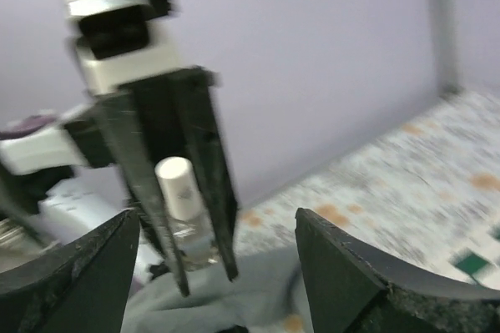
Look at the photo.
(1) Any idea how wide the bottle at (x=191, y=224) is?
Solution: About 1.9 cm.
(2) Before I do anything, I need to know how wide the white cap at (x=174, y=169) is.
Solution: About 1.7 cm.
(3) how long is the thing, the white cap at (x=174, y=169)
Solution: About 3.3 cm.
